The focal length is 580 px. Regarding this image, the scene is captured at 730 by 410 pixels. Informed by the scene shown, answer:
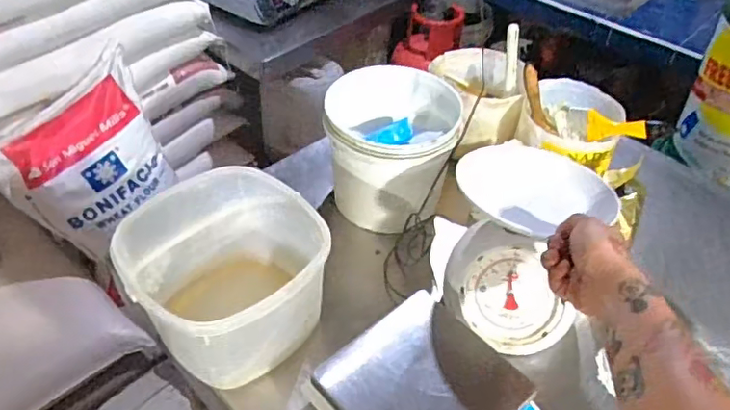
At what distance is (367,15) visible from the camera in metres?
2.020

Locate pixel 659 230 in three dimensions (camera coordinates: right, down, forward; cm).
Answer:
(45.9, 4.0, 90.0)

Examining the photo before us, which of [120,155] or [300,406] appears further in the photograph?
[120,155]

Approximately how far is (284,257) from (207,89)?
112.3 centimetres

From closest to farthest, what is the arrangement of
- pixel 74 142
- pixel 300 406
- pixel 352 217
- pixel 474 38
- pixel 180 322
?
pixel 180 322, pixel 300 406, pixel 352 217, pixel 74 142, pixel 474 38

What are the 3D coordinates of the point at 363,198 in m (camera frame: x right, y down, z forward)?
(-0.002, -0.009, 0.848)

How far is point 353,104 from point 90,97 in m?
0.879

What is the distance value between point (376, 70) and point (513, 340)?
1.410 feet

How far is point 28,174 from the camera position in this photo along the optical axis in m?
1.354

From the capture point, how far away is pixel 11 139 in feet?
4.282

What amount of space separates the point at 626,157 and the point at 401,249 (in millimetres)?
467

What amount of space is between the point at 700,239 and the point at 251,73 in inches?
53.16

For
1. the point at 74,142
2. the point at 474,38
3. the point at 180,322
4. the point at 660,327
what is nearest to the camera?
the point at 660,327

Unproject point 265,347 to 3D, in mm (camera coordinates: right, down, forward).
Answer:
(-115, 165, 664)

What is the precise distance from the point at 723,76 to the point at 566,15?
0.704 meters

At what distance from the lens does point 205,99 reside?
1.800m

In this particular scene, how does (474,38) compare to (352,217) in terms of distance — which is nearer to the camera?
(352,217)

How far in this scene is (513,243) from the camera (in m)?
0.724

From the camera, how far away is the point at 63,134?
139.2 centimetres

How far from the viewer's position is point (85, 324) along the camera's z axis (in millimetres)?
1400

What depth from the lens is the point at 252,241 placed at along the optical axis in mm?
810

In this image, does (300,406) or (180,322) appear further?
(300,406)

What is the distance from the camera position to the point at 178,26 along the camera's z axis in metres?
1.559
